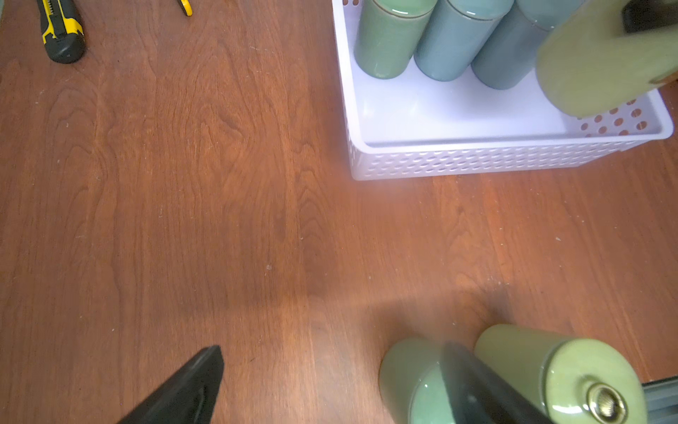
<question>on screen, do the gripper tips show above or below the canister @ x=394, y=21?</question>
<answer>Below</answer>
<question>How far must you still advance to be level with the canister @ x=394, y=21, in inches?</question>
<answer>Around 9.9 in</answer>
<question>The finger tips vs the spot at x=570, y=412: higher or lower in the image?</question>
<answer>Higher</answer>
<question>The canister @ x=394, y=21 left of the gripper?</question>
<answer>Nope</answer>
